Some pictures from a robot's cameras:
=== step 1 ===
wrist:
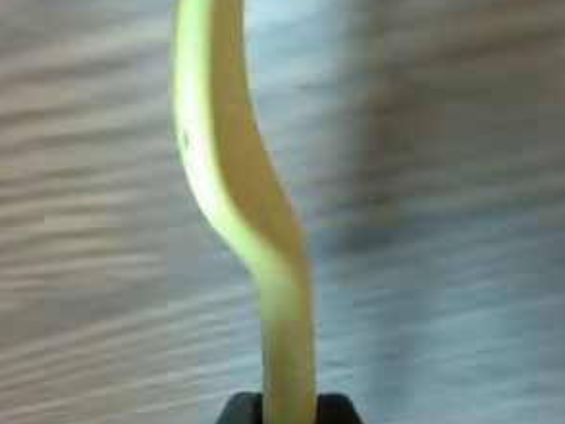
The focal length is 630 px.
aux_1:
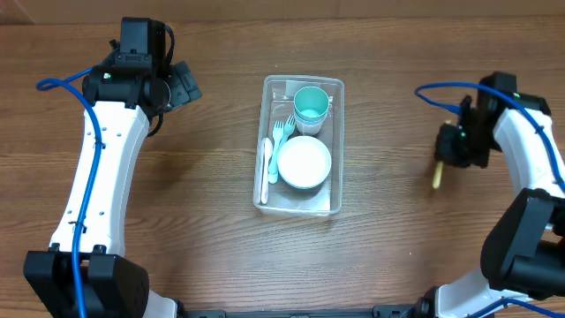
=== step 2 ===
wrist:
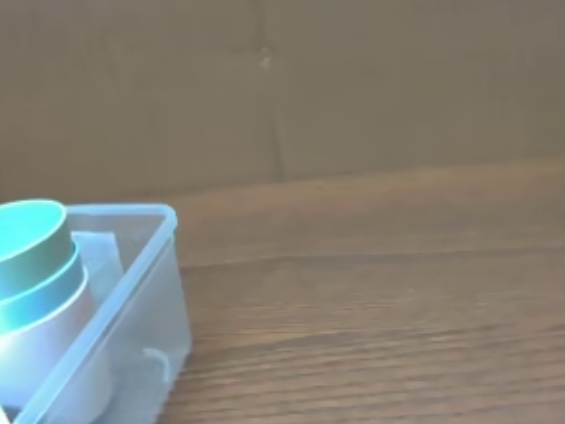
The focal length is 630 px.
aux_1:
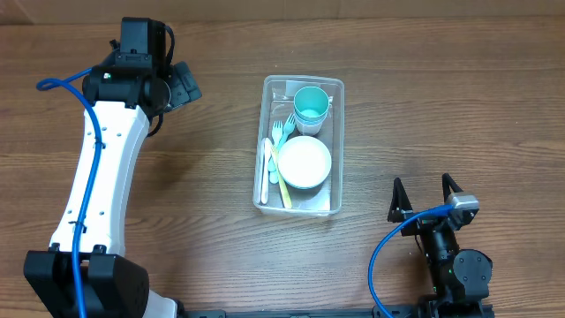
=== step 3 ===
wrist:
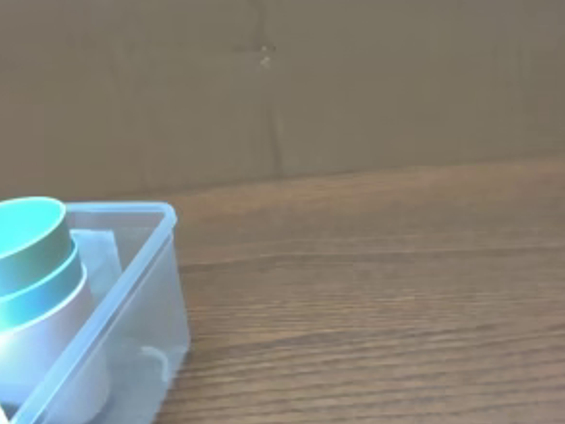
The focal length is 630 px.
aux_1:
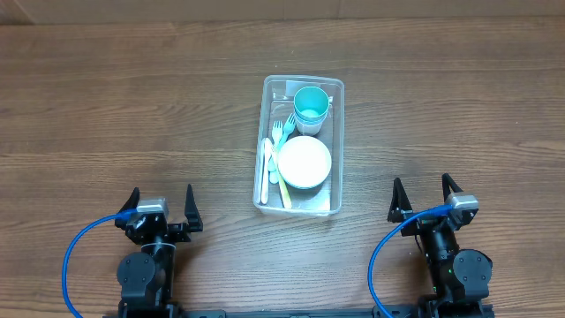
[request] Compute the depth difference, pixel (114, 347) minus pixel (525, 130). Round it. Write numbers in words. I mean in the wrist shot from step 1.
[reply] five centimetres
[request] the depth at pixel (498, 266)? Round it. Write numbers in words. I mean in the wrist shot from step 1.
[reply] sixteen centimetres
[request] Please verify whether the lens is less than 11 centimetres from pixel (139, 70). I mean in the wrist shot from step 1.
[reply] no
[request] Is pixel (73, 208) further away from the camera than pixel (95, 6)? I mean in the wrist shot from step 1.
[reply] yes
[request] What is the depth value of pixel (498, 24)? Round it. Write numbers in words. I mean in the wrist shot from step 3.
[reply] fifty-four centimetres
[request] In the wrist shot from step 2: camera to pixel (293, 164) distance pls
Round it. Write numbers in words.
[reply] sixty-three centimetres
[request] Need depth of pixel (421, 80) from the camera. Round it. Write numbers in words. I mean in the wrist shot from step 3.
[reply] fifty-eight centimetres
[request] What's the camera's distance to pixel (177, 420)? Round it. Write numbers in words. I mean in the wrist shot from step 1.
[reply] twenty centimetres
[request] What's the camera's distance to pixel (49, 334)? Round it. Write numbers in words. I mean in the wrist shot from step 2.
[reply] thirty-two centimetres
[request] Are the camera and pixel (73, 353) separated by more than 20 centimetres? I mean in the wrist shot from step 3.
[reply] yes
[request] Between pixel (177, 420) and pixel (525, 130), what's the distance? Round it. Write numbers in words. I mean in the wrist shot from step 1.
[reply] fourteen centimetres
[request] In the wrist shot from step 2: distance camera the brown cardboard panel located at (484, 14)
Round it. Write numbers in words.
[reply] fifty-four centimetres
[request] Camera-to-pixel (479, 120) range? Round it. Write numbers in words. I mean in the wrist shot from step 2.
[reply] fifty-nine centimetres
